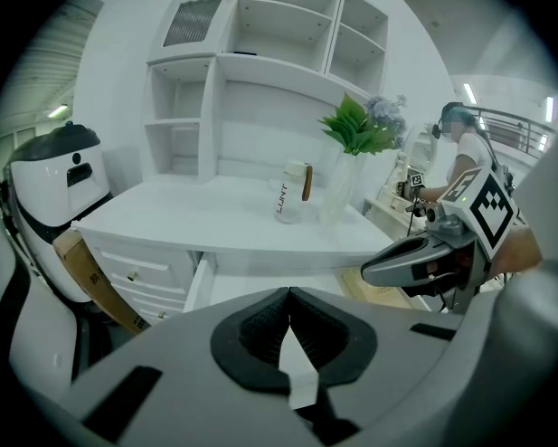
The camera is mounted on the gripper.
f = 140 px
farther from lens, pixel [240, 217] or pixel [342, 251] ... pixel [240, 217]
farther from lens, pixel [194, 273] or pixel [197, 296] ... pixel [194, 273]
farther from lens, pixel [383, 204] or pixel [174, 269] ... pixel [383, 204]
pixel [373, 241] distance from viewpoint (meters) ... 0.372
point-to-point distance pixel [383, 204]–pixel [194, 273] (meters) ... 1.240
